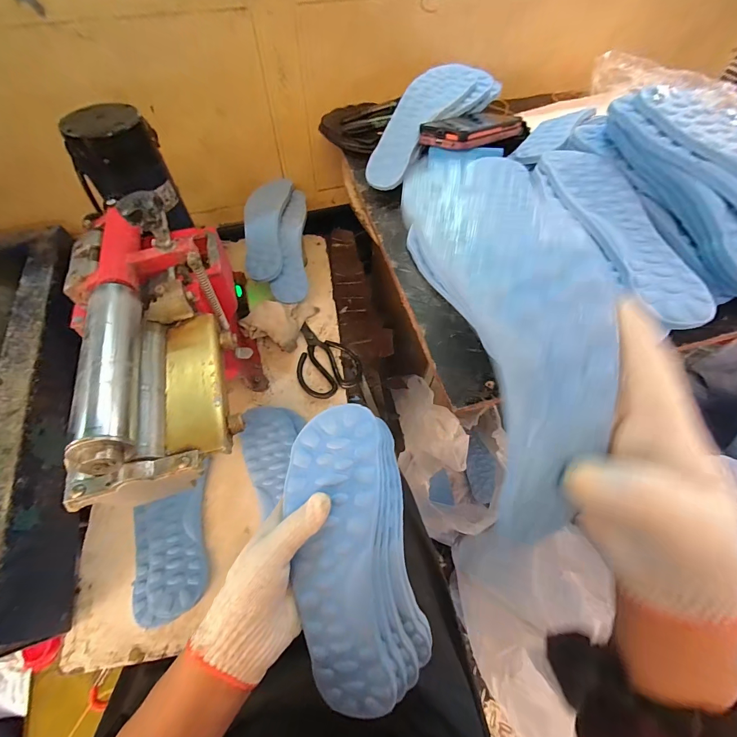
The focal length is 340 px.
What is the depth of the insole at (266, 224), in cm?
57.4
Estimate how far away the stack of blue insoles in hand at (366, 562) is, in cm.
28.8
